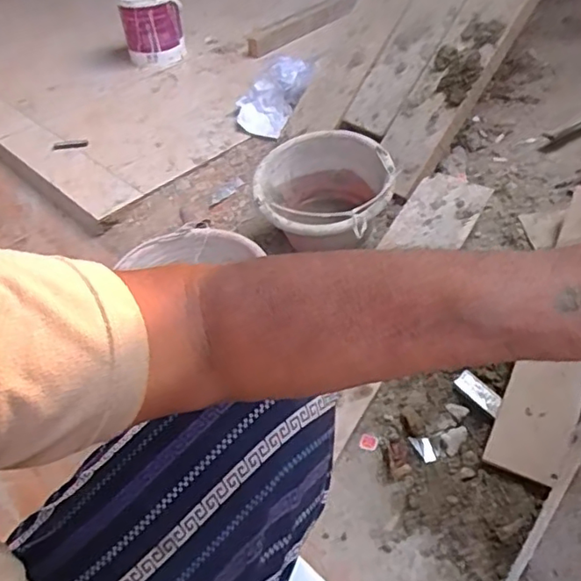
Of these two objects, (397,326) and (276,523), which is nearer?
(397,326)

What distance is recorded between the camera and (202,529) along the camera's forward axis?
0.426 metres

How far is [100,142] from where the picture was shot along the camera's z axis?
4.721 ft

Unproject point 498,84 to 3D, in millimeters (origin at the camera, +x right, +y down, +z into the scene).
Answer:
(541, -535, 1483)

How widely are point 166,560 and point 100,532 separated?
52 mm

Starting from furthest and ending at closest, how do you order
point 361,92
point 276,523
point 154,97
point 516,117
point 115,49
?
point 115,49 > point 154,97 > point 516,117 > point 361,92 > point 276,523

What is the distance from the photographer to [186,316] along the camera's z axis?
32.7 cm

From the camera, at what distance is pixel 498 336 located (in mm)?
293

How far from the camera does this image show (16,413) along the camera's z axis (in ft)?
0.880

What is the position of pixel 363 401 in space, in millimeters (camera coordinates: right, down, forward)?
(110, 166, 865)

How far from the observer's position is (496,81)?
1499 mm

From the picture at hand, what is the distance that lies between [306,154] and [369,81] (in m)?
0.251

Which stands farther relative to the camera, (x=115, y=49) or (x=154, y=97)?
(x=115, y=49)

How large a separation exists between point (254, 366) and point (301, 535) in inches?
8.38

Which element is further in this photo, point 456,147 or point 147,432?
point 456,147

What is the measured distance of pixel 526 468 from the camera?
2.531ft

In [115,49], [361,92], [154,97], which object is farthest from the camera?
[115,49]

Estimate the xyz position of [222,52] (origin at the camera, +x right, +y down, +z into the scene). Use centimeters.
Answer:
(-21.5, -75.4, 179.9)

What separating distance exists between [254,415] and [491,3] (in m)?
1.004

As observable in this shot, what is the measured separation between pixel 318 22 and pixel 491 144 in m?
0.824

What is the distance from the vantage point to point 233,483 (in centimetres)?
43.4

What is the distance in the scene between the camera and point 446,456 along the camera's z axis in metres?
0.816

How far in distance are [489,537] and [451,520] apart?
49 mm
